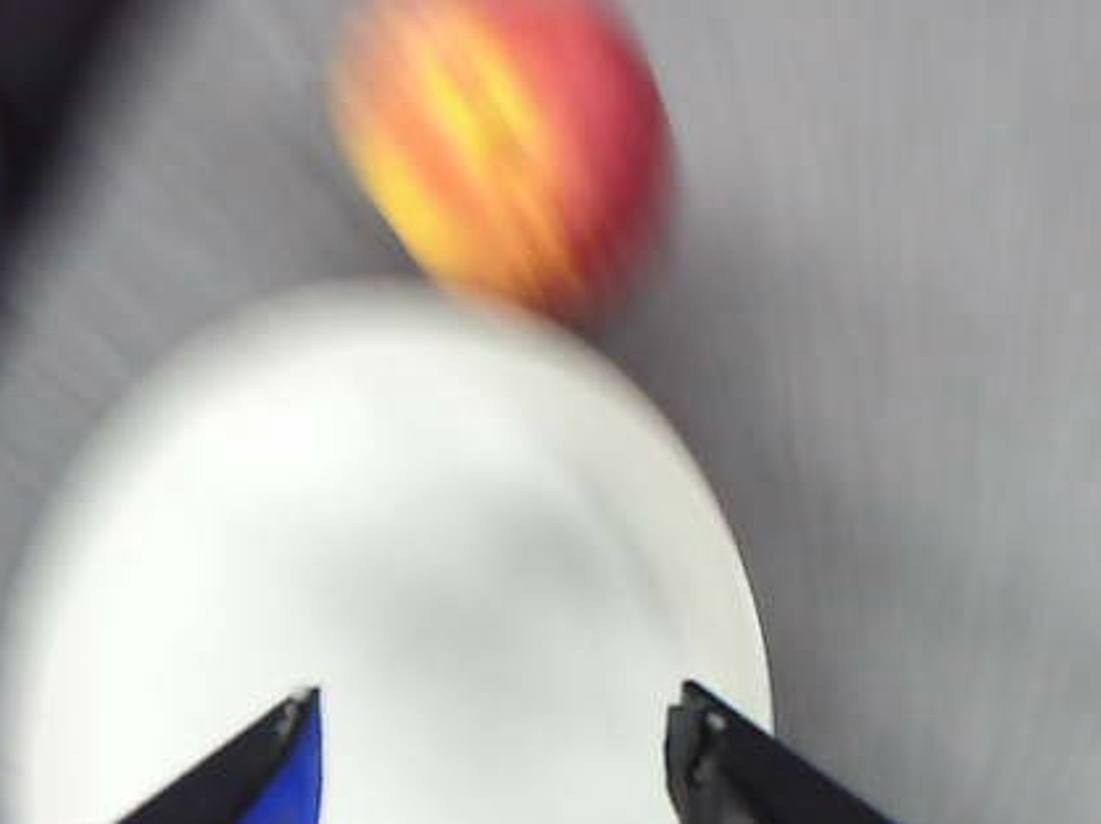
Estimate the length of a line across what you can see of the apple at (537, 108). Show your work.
Real size ~ 6.8 cm
Edge pixels: (386, 217), (635, 39)
Size in the image = sqrt((635 - 386)**2 + (217 - 39)**2) = 306 px
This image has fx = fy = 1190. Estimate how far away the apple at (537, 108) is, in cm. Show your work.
Depth = focal length * real size / size in the image = 1190 * 6.8 / 306 = 26.4 cm
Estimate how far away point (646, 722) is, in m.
0.28
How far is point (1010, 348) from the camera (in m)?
0.28
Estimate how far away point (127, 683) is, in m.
0.33
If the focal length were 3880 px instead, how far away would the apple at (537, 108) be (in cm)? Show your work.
Depth = focal length * real size / size in the image = 3880 * 6.8 / 306 = 86.2 cm
